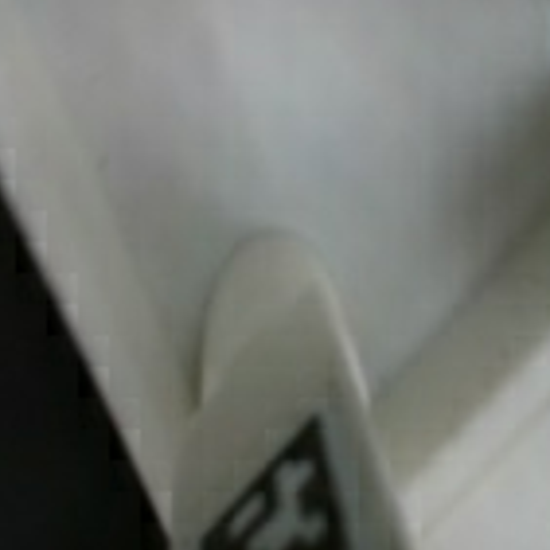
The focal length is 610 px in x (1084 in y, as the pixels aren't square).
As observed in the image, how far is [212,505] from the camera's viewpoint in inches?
3.54

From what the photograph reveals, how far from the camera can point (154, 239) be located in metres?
0.14

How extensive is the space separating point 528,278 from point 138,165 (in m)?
0.09

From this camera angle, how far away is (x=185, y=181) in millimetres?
134

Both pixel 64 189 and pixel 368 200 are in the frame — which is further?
pixel 368 200

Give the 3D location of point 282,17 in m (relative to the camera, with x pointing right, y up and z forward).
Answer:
(0.002, 0.030, 0.130)

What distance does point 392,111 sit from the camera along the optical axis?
0.14 m

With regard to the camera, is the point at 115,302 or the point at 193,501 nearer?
the point at 193,501

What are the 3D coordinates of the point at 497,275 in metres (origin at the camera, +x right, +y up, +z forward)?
(0.053, 0.000, 0.145)

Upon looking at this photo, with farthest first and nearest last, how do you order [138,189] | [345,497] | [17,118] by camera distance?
[138,189], [17,118], [345,497]

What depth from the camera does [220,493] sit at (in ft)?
0.30

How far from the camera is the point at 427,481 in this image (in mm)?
124

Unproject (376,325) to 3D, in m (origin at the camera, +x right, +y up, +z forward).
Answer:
(0.024, -0.007, 0.144)

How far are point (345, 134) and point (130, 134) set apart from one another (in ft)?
0.15

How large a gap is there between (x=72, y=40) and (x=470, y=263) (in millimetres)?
92

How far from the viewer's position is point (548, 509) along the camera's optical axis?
12.7 cm

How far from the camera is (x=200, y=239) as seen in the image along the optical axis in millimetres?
137

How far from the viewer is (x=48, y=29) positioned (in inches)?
4.97

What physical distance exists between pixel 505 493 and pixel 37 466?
10.4cm

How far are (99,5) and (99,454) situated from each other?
0.06 m

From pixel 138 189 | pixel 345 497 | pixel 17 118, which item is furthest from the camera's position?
pixel 138 189

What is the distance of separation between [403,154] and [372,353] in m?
0.03

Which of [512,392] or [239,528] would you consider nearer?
[239,528]
